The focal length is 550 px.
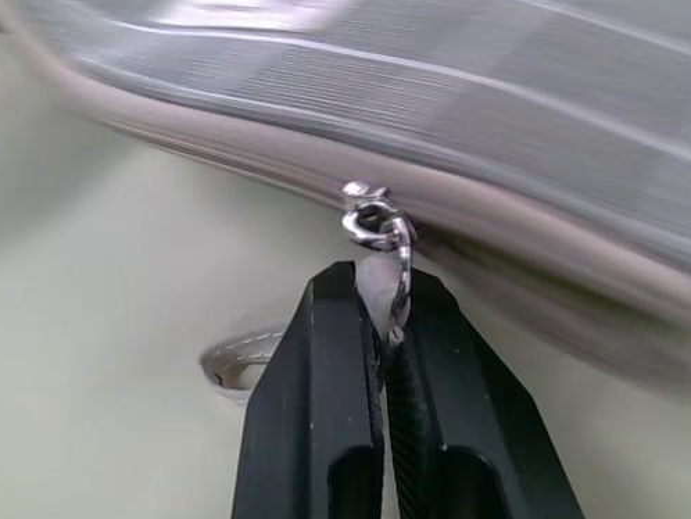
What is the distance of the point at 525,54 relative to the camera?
9.9 centimetres

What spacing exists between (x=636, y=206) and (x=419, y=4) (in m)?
0.060

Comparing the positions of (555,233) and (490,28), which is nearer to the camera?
(555,233)

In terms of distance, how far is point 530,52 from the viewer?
0.327 ft

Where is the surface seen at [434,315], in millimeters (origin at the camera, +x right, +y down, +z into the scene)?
(12, 7, 74)

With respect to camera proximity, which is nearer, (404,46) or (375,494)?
(375,494)

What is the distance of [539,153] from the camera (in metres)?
0.083

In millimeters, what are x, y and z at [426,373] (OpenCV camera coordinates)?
(10, 14, 67)

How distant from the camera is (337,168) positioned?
0.265 ft

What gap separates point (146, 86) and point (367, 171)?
0.054 meters

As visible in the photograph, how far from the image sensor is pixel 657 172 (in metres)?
0.082

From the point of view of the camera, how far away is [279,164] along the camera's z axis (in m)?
0.085

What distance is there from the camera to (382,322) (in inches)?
2.98

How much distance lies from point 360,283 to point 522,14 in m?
0.067

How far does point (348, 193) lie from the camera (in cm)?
7.7

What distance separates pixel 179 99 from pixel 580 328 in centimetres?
7.7

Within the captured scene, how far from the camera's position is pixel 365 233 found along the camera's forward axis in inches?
3.04

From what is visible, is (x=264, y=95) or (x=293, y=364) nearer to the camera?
(x=293, y=364)

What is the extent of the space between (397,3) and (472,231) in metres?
0.060

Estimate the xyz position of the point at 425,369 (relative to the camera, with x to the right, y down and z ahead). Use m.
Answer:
(0.010, 0.013, 0.067)
